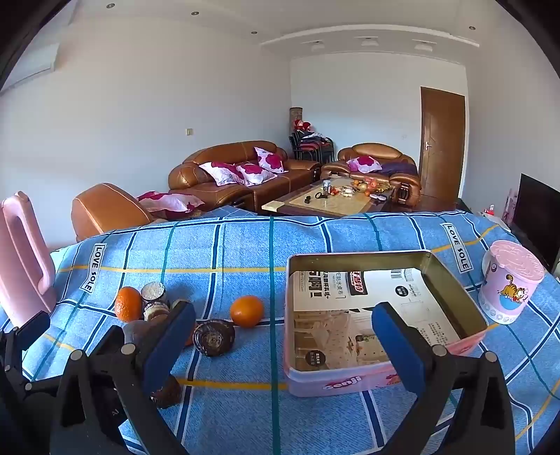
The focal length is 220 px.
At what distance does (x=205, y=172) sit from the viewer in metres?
2.15

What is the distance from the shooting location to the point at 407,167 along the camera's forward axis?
9.140 ft

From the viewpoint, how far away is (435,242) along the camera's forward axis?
285mm

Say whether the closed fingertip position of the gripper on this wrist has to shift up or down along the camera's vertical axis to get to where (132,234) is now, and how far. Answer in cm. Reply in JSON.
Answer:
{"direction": "up", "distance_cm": 4.7}

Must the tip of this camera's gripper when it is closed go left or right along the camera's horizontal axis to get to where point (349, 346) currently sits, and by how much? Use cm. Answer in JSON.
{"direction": "right", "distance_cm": 6.6}

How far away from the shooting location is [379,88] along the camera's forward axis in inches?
116.15

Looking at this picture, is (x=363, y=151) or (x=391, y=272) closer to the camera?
(x=391, y=272)

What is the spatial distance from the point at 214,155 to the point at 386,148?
2779mm

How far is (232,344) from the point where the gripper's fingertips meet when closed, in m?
0.10

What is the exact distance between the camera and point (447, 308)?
20.4 centimetres

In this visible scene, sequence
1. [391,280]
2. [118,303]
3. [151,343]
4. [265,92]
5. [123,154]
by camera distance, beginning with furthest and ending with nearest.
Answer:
[265,92]
[123,154]
[391,280]
[118,303]
[151,343]

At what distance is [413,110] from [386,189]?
2481mm

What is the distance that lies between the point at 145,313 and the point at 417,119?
4390 millimetres

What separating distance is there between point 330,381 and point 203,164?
8.281ft

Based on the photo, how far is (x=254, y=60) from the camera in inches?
105.43

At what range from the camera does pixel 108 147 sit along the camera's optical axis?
1.45 meters

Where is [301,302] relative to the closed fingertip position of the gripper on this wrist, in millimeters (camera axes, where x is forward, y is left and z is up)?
(116, -21, -36)

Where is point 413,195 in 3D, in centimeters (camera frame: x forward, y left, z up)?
(260.2, -186.8, 64.3)

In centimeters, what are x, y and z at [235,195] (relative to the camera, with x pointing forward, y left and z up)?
(193.5, 43.6, 42.6)

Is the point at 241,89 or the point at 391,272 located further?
the point at 241,89

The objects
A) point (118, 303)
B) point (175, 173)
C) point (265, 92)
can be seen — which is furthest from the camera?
point (265, 92)

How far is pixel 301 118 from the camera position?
391.8 centimetres

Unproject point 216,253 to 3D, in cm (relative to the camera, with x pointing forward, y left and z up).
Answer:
(29.1, 9.2, -1.8)

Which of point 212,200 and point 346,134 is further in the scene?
point 346,134

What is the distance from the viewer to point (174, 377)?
5.96 inches

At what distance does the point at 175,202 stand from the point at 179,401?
1.34 metres

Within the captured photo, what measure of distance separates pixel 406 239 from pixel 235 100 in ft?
10.87
